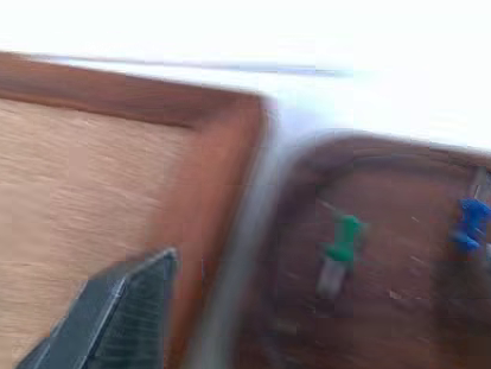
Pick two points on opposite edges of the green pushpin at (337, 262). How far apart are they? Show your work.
True size ≈ 2.8 cm
Endpoints: (327, 298), (351, 214)
Size in the image = sqrt((351 - 327)^2 + (298 - 214)^2) = 87 px
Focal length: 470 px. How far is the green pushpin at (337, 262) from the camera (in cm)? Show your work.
Distance from the camera = focal length * true size / size in the image = 470 * 2.8 / 87 = 15.1 cm
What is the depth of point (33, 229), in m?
0.152
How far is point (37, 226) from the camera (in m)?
0.153
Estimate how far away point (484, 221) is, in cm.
14.9
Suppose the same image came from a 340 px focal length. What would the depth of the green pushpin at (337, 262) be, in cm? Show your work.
Distance from the camera = focal length * true size / size in the image = 340 * 2.8 / 87 = 10.9 cm
